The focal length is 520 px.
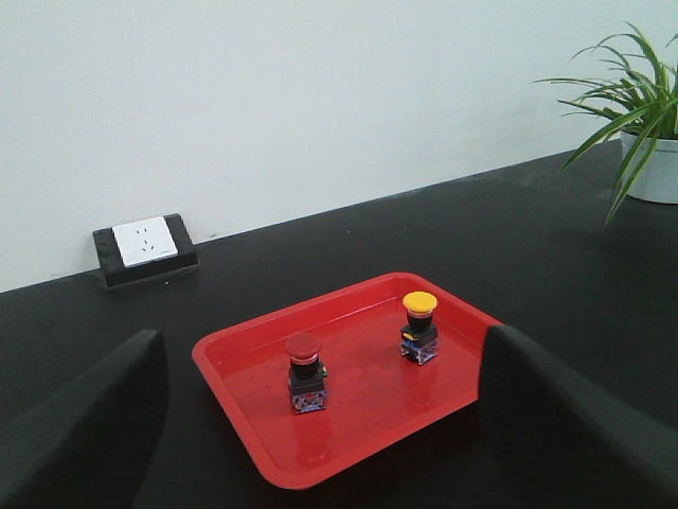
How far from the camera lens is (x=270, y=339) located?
0.664m

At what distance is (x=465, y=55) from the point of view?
117.6cm

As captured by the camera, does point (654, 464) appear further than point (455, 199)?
No

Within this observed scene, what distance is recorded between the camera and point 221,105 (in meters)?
0.936

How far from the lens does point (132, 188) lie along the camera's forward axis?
90.7 cm

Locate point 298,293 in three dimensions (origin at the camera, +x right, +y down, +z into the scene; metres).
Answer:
(-0.050, 0.092, 0.793)

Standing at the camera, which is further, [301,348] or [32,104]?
[32,104]

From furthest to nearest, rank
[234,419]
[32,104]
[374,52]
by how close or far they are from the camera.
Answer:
[374,52]
[32,104]
[234,419]

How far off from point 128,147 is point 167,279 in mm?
231

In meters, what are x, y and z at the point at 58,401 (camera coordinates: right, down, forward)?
(-0.043, 0.027, 0.084)

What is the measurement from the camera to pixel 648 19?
4.784 feet

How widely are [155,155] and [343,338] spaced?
1.580 ft

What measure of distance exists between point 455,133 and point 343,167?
1.014 ft

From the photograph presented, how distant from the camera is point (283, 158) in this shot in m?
1.032

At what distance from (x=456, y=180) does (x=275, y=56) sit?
0.544 meters

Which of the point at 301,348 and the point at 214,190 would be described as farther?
the point at 214,190

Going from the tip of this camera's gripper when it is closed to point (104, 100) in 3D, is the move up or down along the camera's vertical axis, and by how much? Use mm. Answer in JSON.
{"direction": "up", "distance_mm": 241}

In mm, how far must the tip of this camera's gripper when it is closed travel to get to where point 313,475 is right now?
357

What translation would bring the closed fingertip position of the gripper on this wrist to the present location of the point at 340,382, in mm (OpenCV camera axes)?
(10, 137, 467)

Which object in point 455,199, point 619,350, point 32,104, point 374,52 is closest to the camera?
point 619,350

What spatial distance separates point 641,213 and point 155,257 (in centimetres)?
89.2

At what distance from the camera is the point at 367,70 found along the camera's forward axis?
106.1 centimetres

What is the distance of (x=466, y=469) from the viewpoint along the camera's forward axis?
0.474 meters

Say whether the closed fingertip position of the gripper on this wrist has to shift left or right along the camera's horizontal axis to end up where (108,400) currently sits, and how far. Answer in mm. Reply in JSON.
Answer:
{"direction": "left", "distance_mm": 36}

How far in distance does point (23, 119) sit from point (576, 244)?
0.903 meters

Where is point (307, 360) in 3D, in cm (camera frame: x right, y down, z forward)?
(-2.3, 12.6, 51.9)

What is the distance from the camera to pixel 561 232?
3.111 feet
